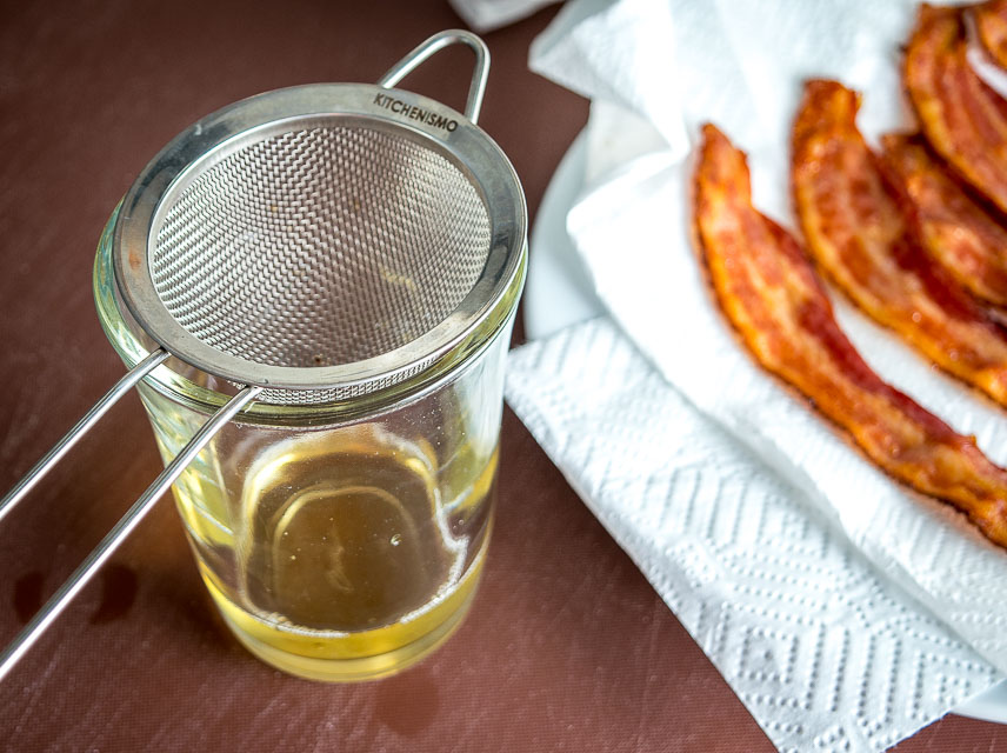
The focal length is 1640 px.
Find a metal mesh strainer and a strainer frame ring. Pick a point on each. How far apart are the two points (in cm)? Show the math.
Metal mesh strainer: at (319, 247), depth ≈ 37.9 cm
Strainer frame ring: at (299, 108), depth ≈ 34.3 cm
Offset across the image ≈ 2.6 cm
Depth offset = 37.9 - 34.3 = 3.6 cm
Straight-line distance = sqrt(offset across the image^2 + depth offset^2) = sqrt(2.6^2 + 3.6^2) = 4.4 cm
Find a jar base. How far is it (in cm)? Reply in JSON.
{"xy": [352, 646], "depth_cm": 36.7}
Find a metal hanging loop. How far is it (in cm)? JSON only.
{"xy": [438, 47], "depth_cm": 36.2}
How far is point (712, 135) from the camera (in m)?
0.47
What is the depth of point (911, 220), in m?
0.47
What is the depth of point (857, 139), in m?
0.48
